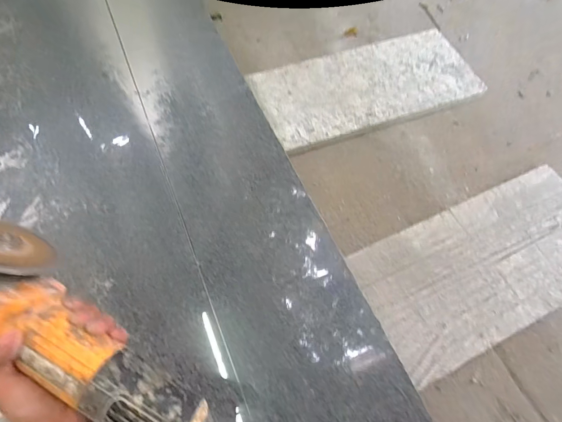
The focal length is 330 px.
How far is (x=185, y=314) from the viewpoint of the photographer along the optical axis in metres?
0.531

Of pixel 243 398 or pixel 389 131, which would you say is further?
pixel 389 131

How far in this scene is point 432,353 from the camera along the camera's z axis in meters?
0.533

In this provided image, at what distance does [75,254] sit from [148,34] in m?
0.589

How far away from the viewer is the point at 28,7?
0.880m

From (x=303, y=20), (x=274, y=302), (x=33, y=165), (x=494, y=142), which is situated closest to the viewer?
(x=274, y=302)

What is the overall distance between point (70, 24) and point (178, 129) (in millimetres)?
462

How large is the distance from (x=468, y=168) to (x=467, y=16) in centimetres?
56.3

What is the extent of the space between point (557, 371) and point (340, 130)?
0.581 m

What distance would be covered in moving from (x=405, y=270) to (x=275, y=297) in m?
0.240

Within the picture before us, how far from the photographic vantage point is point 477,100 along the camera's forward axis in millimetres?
810

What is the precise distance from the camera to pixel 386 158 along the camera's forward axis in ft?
2.454

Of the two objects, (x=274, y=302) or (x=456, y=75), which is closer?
(x=274, y=302)

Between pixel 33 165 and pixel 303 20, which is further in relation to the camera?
pixel 303 20

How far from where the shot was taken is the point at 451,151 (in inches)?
29.77

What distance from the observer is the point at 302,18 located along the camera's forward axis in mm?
982

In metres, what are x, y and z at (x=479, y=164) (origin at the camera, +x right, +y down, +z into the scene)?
(0.443, -0.104, 0.743)

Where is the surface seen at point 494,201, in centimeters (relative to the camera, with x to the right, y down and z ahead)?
(42.8, -1.9, 66.5)

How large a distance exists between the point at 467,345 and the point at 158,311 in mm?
501

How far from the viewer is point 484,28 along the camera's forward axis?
964 mm

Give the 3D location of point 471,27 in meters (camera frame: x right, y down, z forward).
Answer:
(0.554, -0.534, 0.967)

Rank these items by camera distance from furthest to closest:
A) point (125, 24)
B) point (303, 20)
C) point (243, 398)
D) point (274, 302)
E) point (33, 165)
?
point (303, 20), point (125, 24), point (33, 165), point (274, 302), point (243, 398)

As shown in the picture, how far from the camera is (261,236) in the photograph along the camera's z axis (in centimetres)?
60.0
